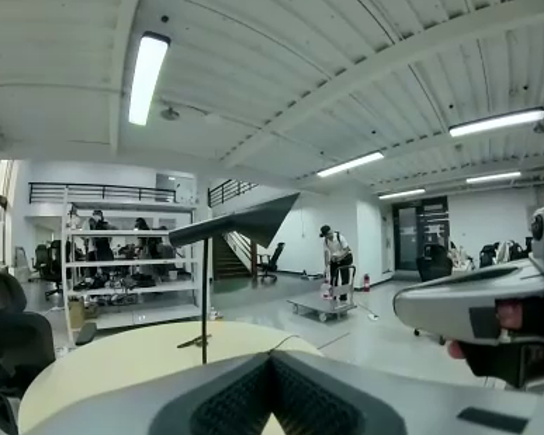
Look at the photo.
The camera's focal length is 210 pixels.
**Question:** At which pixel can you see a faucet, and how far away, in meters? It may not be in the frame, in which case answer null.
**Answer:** null

